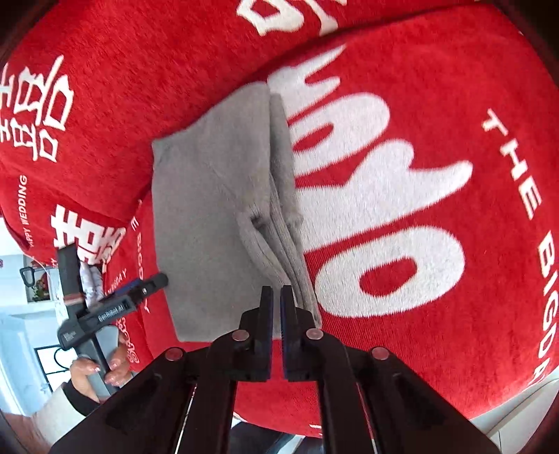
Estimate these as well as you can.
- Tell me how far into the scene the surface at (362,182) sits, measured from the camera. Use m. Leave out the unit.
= 0.144
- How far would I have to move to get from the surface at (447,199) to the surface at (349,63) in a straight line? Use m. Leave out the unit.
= 0.155
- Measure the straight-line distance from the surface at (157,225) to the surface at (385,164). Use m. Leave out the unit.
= 0.254
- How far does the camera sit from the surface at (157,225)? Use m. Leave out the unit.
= 0.241
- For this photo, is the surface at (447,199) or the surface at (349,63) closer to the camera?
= surface at (447,199)
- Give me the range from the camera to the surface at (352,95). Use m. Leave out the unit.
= 0.148
